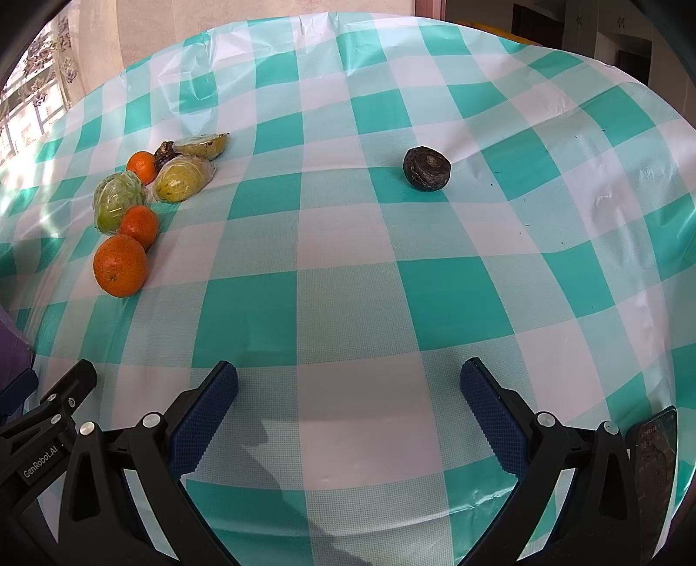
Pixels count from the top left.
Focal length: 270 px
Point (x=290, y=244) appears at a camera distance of 16.3 centimeters.
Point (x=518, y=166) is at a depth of 17.6 centimeters.
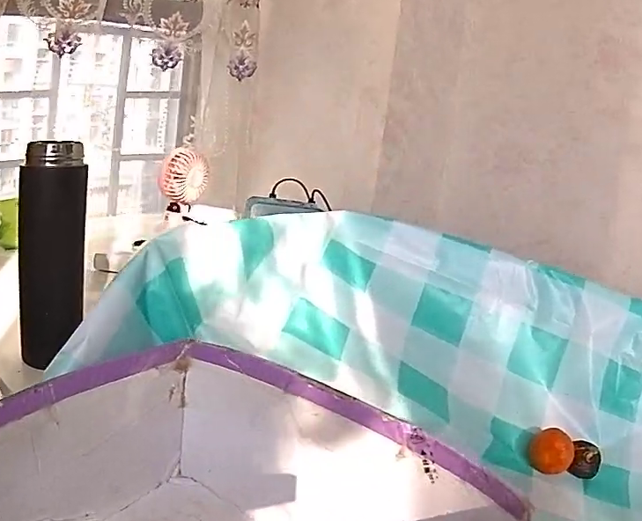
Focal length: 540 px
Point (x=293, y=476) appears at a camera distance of 32.9 centimeters.
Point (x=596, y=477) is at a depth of 47.0 centimeters.
